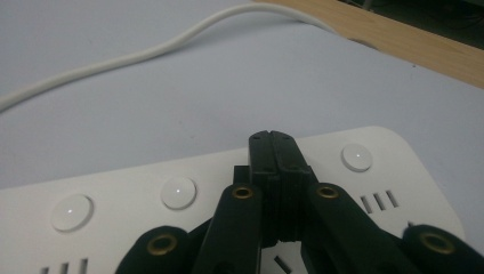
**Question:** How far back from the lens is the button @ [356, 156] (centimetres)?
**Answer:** 11.7 centimetres.

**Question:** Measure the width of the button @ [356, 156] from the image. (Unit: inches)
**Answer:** 0.5 inches.

